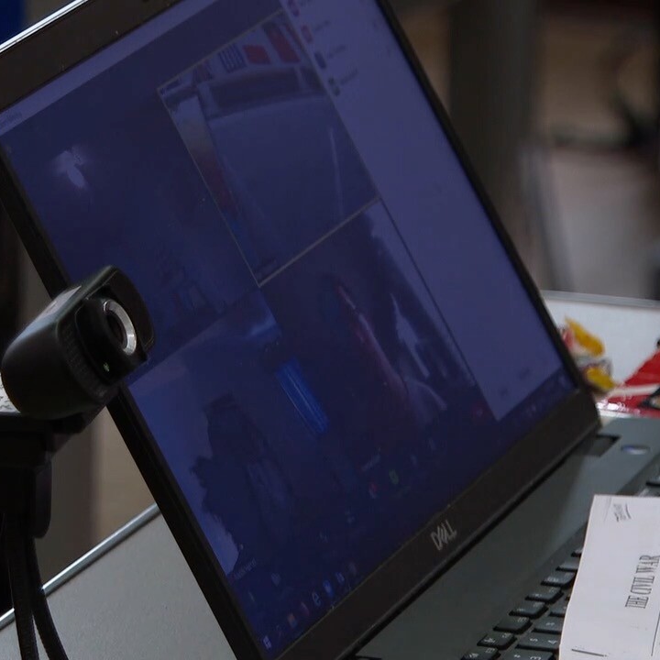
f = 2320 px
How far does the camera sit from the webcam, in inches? 35.0 inches
